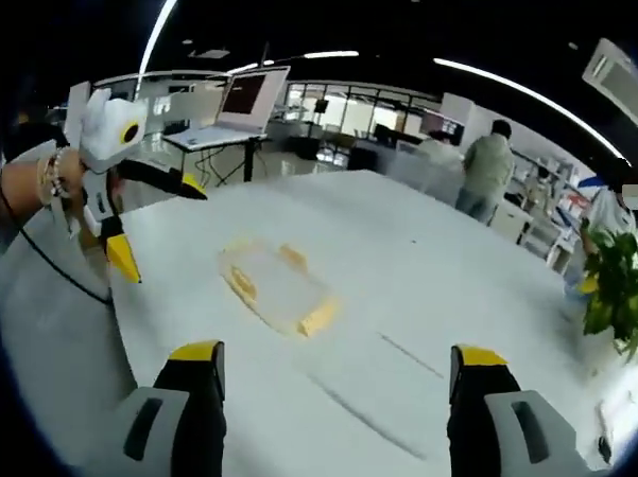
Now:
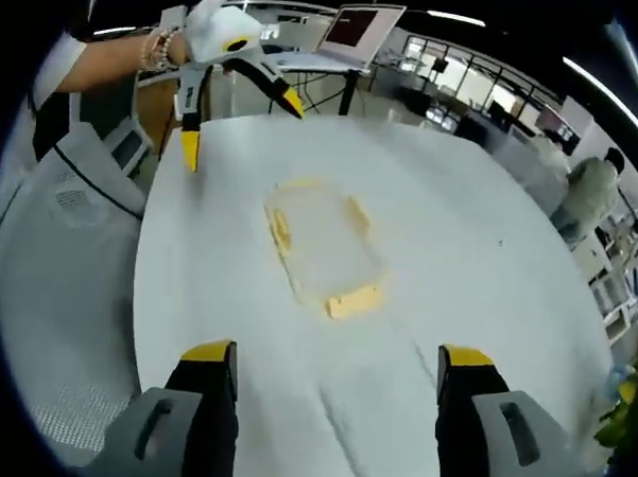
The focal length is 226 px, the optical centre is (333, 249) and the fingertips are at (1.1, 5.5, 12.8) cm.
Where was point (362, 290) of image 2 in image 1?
[321, 309]
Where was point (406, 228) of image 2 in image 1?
[334, 256]
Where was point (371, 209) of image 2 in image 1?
[302, 248]
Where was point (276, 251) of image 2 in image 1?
[243, 303]
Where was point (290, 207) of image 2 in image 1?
[243, 263]
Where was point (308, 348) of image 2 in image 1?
[300, 364]
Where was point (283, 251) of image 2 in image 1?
[250, 300]
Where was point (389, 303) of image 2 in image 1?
[346, 313]
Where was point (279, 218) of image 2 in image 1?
[238, 274]
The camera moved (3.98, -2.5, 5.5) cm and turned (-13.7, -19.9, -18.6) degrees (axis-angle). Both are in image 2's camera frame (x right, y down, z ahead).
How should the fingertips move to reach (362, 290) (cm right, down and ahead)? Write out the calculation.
In image 1: (321, 309)
Lens distortion: small
Corrected for the turn = (321, 309) rotated by (13.7, 19.9, 18.6) degrees = (389, 261)
Parallax in y = 261 − 290 = -29 px
Pixels from centre = 261 − 249 = 12 px
Depth = (focal length × move down − pixels from centre × move ahead) ÷ parallax = (226 × (-2.5) − 12 × 5.5) ÷ (-29) = (-565 − 66) ÷ (-29) = -631 ÷ (-29) = 21.8 cm
Right of the camera = (x − centre x) × depth ÷ focal length = (362 − 333) × 21.8 ÷ 226 = 2.8 cm
Down from the camera = (y − centre y) × depth ÷ focal length = (290 − 249) × 21.8 ÷ 226 = 4.0 cm
Offset = (right, down, depth) − fingertips = (2.8, 4.0, 21.8) − (1.1, 5.5, 12.8) = (1.7, -1.5, 9.0) cm
Between the fingers? no
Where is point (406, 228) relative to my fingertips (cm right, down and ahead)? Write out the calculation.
In image 1: (334, 256)
Lens distortion: too large to triangulate
Depth ≈ 31.4 cm
Right of the camera ≈ 10.5 cm
Down from the camera ≈ -3.0 cm
Offset = (right, down, depth) − fingertips = (10.5, -3.0, 31.4) − (1.1, 5.5, 12.8) = (9.4, -8.5, 18.6) cm
Between the fingers? no
